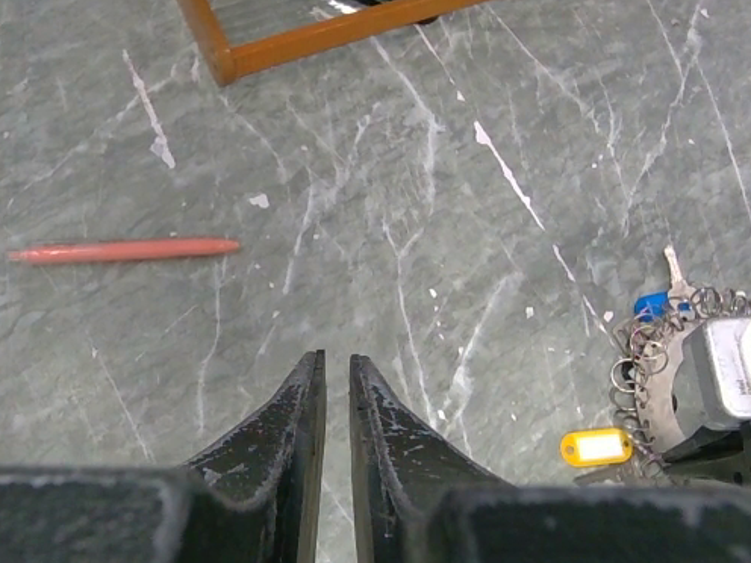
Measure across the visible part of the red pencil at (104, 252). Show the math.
Actual span: about 14.6 cm
Endpoints: (9, 258), (238, 244)
Span in pixels = sqrt((238 - 9)^2 + (258 - 244)^2) = 229 px
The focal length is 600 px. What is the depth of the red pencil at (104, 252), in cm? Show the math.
Distance = focal length * actual span / span in pixels = 600 * 14.6 / 229 = 38.3 cm
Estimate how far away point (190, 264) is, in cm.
39.5
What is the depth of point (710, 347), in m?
0.230
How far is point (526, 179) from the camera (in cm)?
44.8
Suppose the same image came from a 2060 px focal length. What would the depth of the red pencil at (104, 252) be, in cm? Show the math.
Distance = focal length * actual span / span in pixels = 2060 * 14.6 / 229 = 131.3 cm
